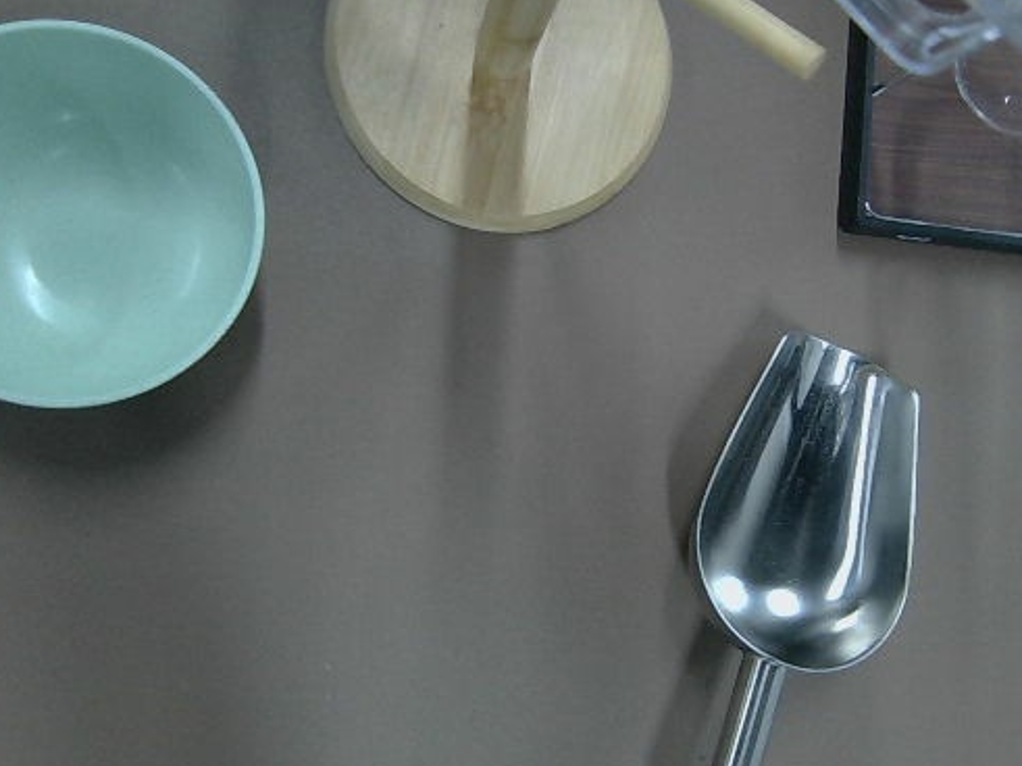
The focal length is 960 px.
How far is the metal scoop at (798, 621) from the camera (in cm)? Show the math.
Actual span ~ 7.3 cm
Edge pixels: (716, 614), (890, 630)
Span in pixels = sqrt((890 - 716)**2 + (630 - 614)**2) = 175 px
Depth = focal length * actual span / span in pixels = 960 * 7.3 / 175 = 40.0 cm
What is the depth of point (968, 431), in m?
0.454
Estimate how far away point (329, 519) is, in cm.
39.8
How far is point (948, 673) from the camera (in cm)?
44.7
